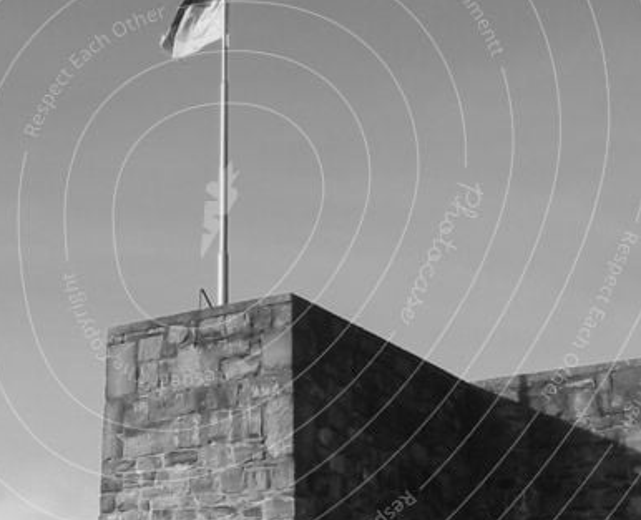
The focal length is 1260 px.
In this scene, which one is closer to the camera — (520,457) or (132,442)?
(132,442)

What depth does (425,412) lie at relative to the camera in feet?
50.1

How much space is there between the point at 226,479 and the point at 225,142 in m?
4.24

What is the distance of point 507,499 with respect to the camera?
1602 centimetres

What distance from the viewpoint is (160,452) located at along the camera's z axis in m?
13.3

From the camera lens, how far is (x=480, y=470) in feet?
53.1

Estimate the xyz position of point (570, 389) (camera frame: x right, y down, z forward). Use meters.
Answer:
(3.16, 1.64, 16.31)

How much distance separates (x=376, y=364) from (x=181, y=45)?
16.8 ft

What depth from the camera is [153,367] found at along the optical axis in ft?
44.9

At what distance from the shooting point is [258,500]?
12.6 metres

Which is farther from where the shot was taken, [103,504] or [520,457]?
[520,457]

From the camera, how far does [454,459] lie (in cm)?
1585

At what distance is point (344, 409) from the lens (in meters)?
13.5

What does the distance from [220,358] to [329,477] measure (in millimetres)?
1693

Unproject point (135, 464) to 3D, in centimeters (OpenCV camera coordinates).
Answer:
(-199, 220, 1343)

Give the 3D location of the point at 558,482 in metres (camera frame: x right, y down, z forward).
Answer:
(2.95, 2.77, 15.99)

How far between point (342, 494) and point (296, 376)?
1.37 meters

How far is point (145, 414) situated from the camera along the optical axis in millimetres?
13569

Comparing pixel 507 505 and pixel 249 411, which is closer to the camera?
pixel 249 411

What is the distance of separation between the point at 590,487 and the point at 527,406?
128cm

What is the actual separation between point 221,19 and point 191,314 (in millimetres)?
4295
